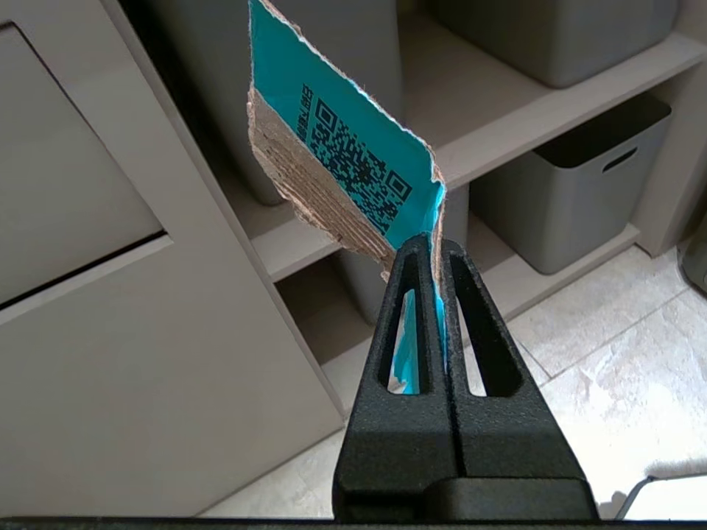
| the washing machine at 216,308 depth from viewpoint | No washing machine in view. |
| sensor-to-spot at 146,450 distance | 25.0 inches. |
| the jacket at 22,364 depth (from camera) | No jacket visible. |
| the spot at 81,298 depth estimate | 17.8 inches. |
| closest between the teal paper scrap at 349,157 and the spot at 176,322 | The teal paper scrap at 349,157. |
